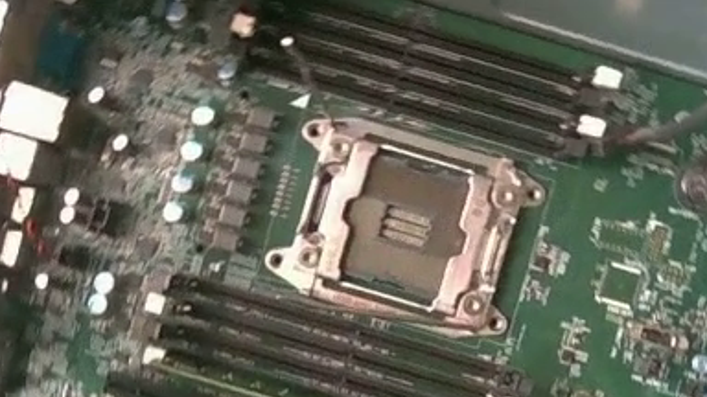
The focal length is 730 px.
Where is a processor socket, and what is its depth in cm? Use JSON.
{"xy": [405, 223], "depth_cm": 29.9}
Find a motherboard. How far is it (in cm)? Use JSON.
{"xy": [358, 252], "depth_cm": 29.8}
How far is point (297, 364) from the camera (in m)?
0.296
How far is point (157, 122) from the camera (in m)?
0.301
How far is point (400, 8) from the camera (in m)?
0.300
